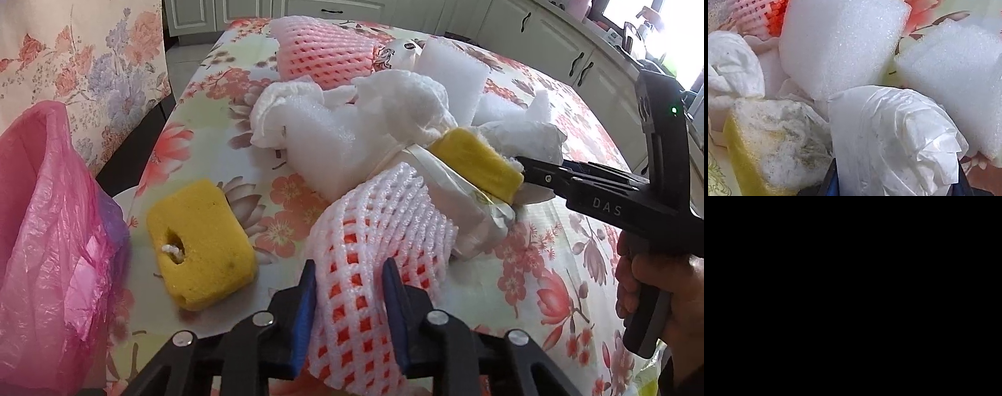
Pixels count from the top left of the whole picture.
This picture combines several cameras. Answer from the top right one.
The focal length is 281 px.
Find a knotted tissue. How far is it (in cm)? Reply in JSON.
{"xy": [725, 66], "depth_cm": 13.3}
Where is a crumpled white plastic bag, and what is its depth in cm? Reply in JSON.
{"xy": [906, 157], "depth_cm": 9.6}
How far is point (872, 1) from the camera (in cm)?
13.7
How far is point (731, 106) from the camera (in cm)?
13.1
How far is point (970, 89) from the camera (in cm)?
12.5
